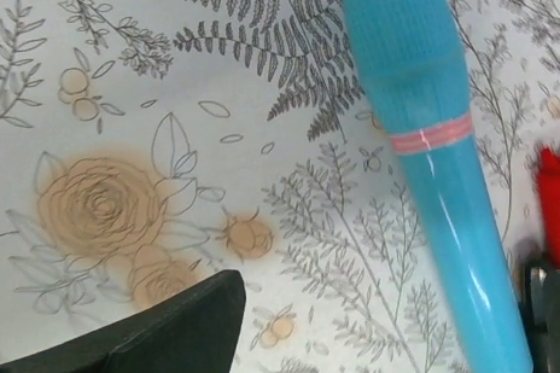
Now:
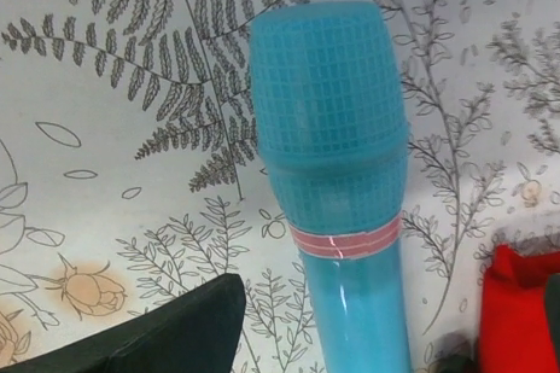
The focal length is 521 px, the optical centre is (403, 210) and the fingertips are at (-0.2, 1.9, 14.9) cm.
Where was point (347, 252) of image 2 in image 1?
[435, 143]
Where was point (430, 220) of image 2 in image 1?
[484, 139]
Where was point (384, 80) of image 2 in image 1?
[440, 2]
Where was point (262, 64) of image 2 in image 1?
[355, 10]
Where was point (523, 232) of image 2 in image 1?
[556, 140]
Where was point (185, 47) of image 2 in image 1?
[291, 30]
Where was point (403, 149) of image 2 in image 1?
[461, 57]
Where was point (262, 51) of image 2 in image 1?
[353, 1]
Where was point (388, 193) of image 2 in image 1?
[458, 90]
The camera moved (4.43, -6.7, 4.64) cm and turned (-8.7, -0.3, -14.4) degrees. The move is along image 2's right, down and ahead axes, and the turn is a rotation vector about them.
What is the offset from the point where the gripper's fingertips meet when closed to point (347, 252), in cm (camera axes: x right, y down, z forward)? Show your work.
In image 1: (435, 143)
Lens distortion: small
Without the rotation = (435, 143) rotated by (8.7, 0.3, 14.4) degrees = (465, 72)
Disparity in y = 72 - 252 = -180 px
Pixels from centre = 72 - 210 = -138 px
Depth = (focal length * move down - pixels from centre * move ahead) / disparity = (521 * (-6.7) - (-138) * 4.64) / (-180) = (-3490.7 - (-640.32)) / (-180) = -2850.38 / (-180) = 15.8 cm
Right of the camera = (x - centre x) * depth / focal length = (347 - 403) * 15.8 / 521 = -1.7 cm
Down from the camera = (y - centre y) * depth / focal length = (252 - 210) * 15.8 / 521 = 1.3 cm
From the fingertips = (right, down, depth) - fingertips = (-1.7, 1.3, 15.8) - (-0.2, 1.9, 14.9) = (-1.5, -0.6, 0.9) cm
Between the fingers? maybe
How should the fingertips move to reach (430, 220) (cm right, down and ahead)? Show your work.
In image 1: (484, 139)
Lens distortion: small
Without the rotation = (484, 139) rotated by (8.7, 0.3, 14.4) degrees = (515, 81)
Disparity in y = 81 - 220 = -139 px
Pixels from centre = 81 - 210 = -129 px
Depth = (focal length * move down - pixels from centre * move ahead) / disparity = (521 * (-6.7) - (-129) * 4.64) / (-139) = (-3490.7 - (-598.56)) / (-139) = -2892.14 / (-139) = 20.8 cm
Right of the camera = (x - centre x) * depth / focal length = (430 - 403) * 20.8 / 521 = 1.1 cm
Down from the camera = (y - centre y) * depth / focal length = (220 - 210) * 20.8 / 521 = 0.4 cm
From the fingertips = (right, down, depth) - fingertips = (1.1, 0.4, 20.8) - (-0.2, 1.9, 14.9) = (1.3, -1.5, 5.9) cm
Between the fingers? no
